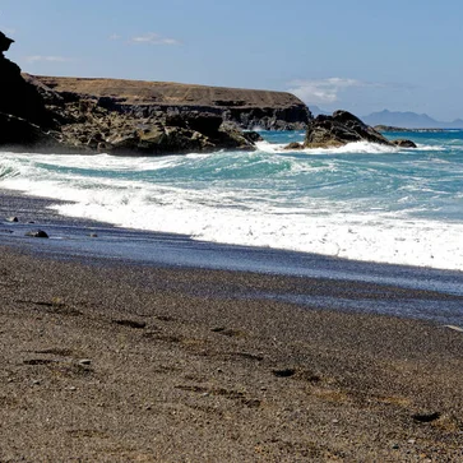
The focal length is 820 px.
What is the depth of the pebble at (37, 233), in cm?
1176.6
